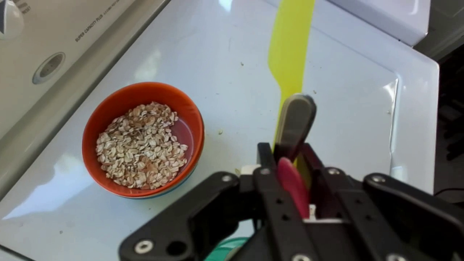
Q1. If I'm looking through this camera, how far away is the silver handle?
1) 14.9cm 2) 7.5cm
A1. 1

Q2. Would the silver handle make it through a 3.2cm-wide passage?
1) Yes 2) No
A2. 1

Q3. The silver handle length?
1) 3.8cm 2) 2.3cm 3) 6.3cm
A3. 1

